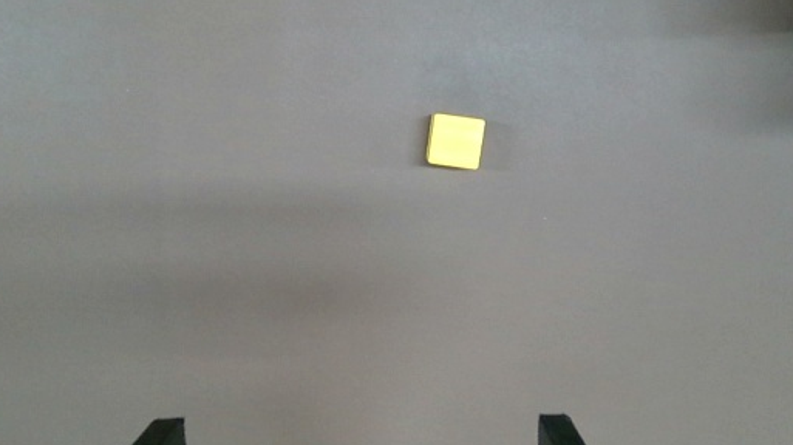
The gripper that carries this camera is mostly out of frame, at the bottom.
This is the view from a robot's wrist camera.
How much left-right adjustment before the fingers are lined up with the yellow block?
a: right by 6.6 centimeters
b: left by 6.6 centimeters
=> a
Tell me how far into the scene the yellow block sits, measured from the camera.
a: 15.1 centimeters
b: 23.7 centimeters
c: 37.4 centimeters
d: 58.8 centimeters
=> d
